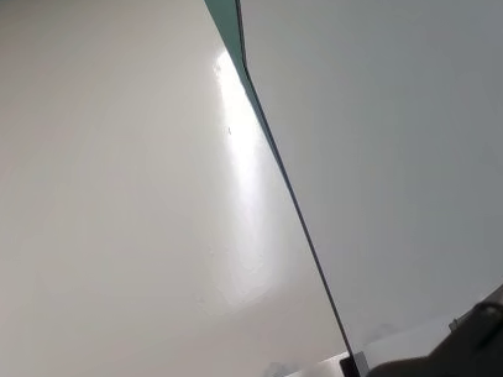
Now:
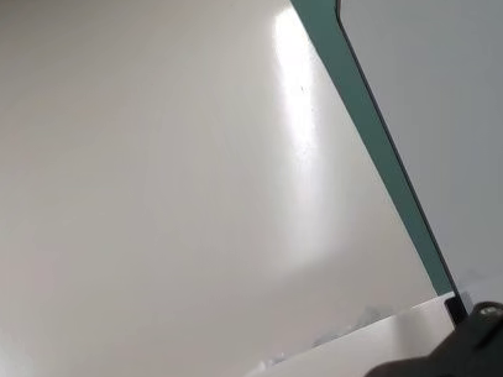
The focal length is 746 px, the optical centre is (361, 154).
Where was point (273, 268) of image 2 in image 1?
[186, 318]
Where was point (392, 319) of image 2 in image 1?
[300, 374]
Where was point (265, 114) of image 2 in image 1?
[190, 157]
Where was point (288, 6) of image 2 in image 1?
[222, 47]
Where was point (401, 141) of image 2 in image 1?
[299, 197]
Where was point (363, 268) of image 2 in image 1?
[279, 319]
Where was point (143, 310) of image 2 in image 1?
[47, 361]
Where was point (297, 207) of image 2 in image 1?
[215, 254]
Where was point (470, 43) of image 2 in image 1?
[328, 115]
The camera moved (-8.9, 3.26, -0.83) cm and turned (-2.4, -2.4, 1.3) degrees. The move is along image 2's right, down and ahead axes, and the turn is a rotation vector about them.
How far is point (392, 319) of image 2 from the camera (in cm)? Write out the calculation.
In image 1: (300, 374)
Lens distortion: small
With the camera's turn undone = (300, 374) rotated by (2.4, 2.4, -1.3) degrees = (336, 341)
Shift in x = 336 - 392 = -56 px
Pixels from centre = 336 - 361 = -25 px
Depth = (focal length * move right - pixels from centre * move ahead) / shift = (746 * (-8.9) - (-25) * (-0.83)) / (-56) = (-6639.4 - 20.75) / (-56) = -6660.15 / (-56) = 118.9 cm
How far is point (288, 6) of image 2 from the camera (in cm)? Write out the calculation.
In image 1: (222, 47)
Lens distortion: small
With the camera's turn undone = (222, 47) rotated by (2.4, 2.4, -1.3) degrees = (251, 19)
Shift in x = 251 - 288 = -37 px
Pixels from centre = 251 - 361 = -110 px
Depth = (focal length * move right - pixels from centre * move ahead) / shift = (746 * (-8.9) - (-110) * (-0.83)) / (-37) = (-6639.4 - 91.3) / (-37) = -6730.7 / (-37) = 181.9 cm
